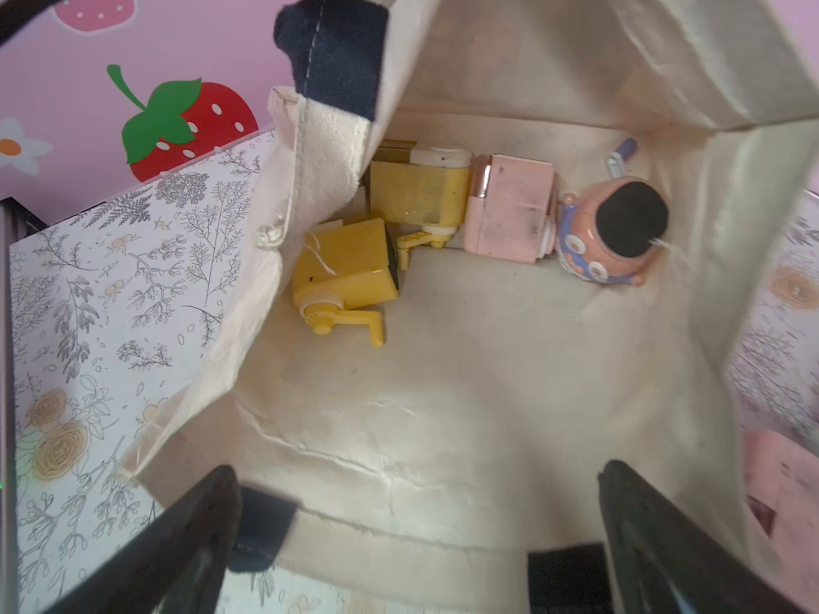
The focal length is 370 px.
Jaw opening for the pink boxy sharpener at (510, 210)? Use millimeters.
roughly 62 millimeters
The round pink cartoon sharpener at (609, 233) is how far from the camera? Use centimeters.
roughly 25 centimeters
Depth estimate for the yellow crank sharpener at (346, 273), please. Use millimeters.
roughly 286 millimeters
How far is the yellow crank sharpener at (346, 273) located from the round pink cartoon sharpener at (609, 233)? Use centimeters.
roughly 19 centimeters
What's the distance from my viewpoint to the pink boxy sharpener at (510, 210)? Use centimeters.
roughly 29 centimeters
